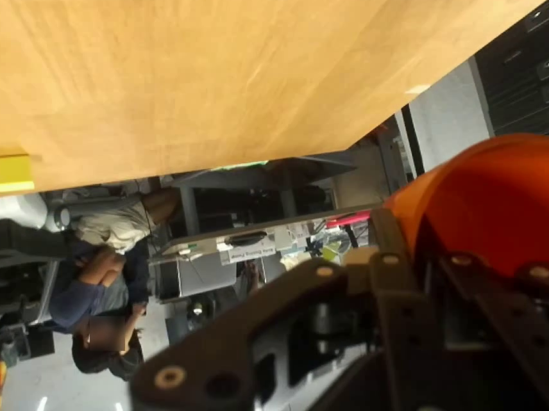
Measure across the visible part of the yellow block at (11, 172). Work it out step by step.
Actual size ≈ 3.7 cm
Edge pixels: (10, 156), (13, 191)
Size in pixels = √((13 − 10)² + (191 − 156)²) = 35 px
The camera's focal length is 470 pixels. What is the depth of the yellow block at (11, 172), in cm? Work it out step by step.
Depth = focal length × actual size / size in pixels = 470 × 3.7 / 35 = 49.7 cm
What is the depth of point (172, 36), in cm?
31.4
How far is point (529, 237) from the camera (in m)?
0.193
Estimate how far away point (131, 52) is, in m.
0.324
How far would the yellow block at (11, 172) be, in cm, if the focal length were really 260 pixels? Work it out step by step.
Depth = focal length × actual size / size in pixels = 260 × 3.7 / 35 = 27.5 cm
